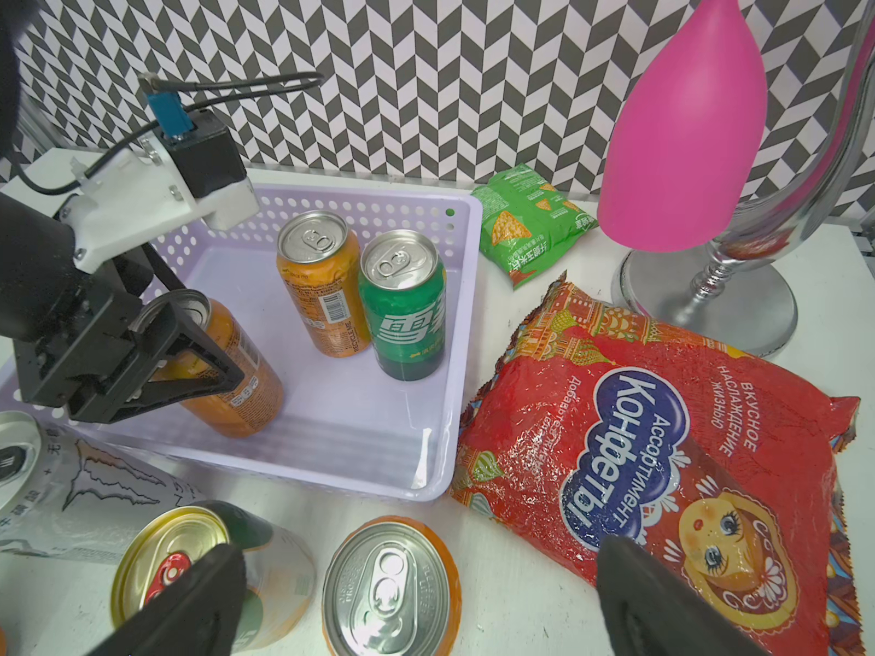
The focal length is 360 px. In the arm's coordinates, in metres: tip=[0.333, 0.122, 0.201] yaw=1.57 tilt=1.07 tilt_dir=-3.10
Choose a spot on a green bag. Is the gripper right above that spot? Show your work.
Green bag: at (527, 222)
Going straight down, the gripper lands at: (413, 580)
Offset right in the image ≈ 0.122 m
Offset up in the image ≈ 0.313 m
Image right, in the arm's axes = (cos(yaw), sin(yaw)) = (cos(1.57), sin(1.57)) = (0.001, 1.000)
Image up, in the arm's axes = (-sin(yaw), cos(yaw)) = (-1.000, 0.001)
Move = offset right * image right + offset up * image up = 0.122 * (0.001, 1.000) + 0.313 * (-1.000, 0.001) = (-0.313, 0.122) m
New position = tip + move = (0.333, 0.122) + (-0.313, 0.122) = (0.020, 0.244) m
Length of the move = sqrt((-0.313)^2 + 0.122^2) = 0.336 m
Lined up (within 0.02 m)? 0.336 >= 0.02, so no
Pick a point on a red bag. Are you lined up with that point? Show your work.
Red bag: at (640, 444)
Going straight down, the gripper lands at: (413, 580)
Offset right in the image ≈ 0.152 m
Offset up in the image ≈ 0.081 m
Image right, in the arm's axes = (cos(yaw), sin(yaw)) = (cos(1.57), sin(1.57)) = (0.001, 1.000)
Image up, in the arm's axes = (-sin(yaw), cos(yaw)) = (-1.000, 0.001)
Move = offset right * image right + offset up * image up = 0.152 * (0.001, 1.000) + 0.081 * (-1.000, 0.001) = (-0.081, 0.152) m
New position = tip + move = (0.333, 0.122) + (-0.081, 0.152) = (0.252, 0.274) m
Length of the move = sqrt((-0.081)^2 + 0.152^2) = 0.172 m
Lined up (within 0.02 m)? 0.172 >= 0.02, so no
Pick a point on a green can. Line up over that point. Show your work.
Green can: at (404, 307)
Going straight down, the gripper lands at: (413, 580)
Offset right in the image ≈ -0.004 m
Offset up in the image ≈ 0.152 m
Image right, in the arm's axes = (cos(yaw), sin(yaw)) = (cos(1.57), sin(1.57)) = (0.001, 1.000)
Image up, in the arm's axes = (-sin(yaw), cos(yaw)) = (-1.000, 0.001)
Move = offset right * image right + offset up * image up = -0.004 * (0.001, 1.000) + 0.152 * (-1.000, 0.001) = (-0.152, -0.004) m
New position = tip + move = (0.333, 0.122) + (-0.152, -0.004) = (0.181, 0.118) m
Length of the move = sqrt((-0.152)^2 + (-0.004)^2) = 0.152 m
Lined up before moving (within 0.02 m)? 0.152 >= 0.02, so no
